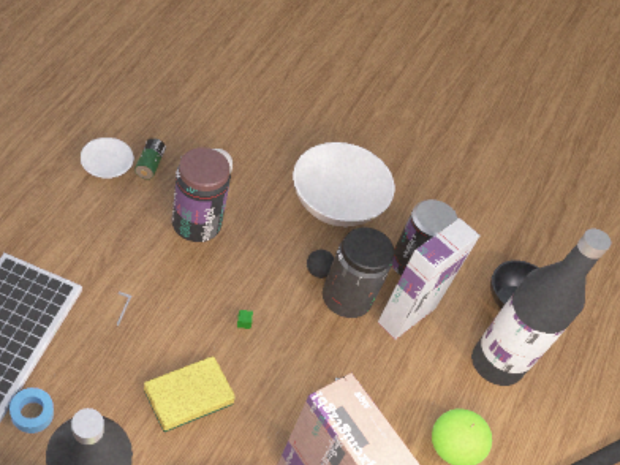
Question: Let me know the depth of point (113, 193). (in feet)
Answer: 4.4

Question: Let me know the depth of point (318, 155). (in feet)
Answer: 4.6

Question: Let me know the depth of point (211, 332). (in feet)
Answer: 4.0

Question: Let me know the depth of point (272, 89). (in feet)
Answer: 5.0

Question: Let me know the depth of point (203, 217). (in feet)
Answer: 4.1

